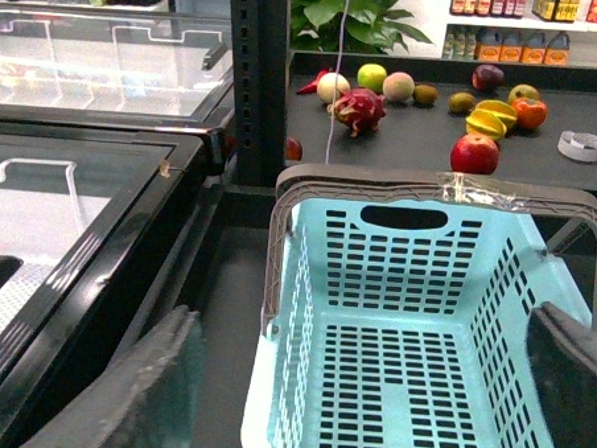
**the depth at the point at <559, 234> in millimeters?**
Estimated at 502 millimeters.

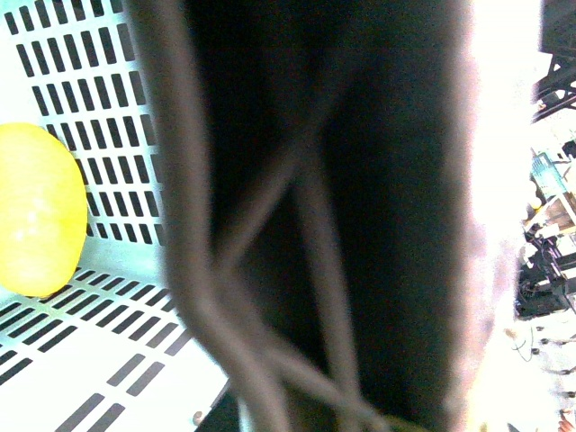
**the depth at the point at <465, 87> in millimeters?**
Estimated at 76 millimeters.

